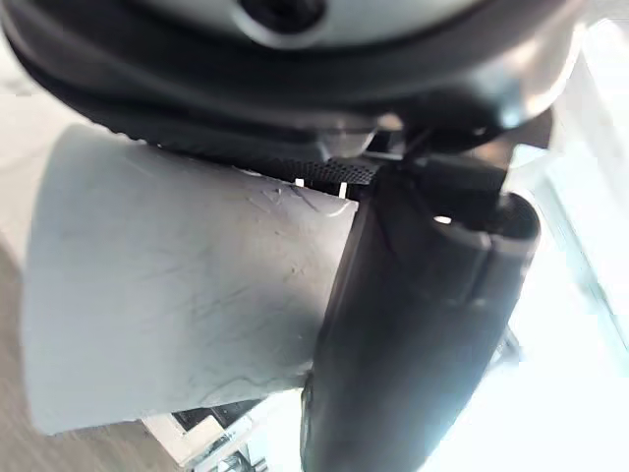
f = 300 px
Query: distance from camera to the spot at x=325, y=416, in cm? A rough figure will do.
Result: 7 cm
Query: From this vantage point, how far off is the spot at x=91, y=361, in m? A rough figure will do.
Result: 0.06 m
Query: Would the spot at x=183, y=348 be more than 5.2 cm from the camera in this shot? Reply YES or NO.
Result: YES
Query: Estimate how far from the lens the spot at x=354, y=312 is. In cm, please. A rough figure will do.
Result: 6 cm
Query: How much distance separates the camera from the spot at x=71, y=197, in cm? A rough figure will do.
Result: 6 cm
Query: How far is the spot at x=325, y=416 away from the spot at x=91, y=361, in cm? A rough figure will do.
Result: 5 cm
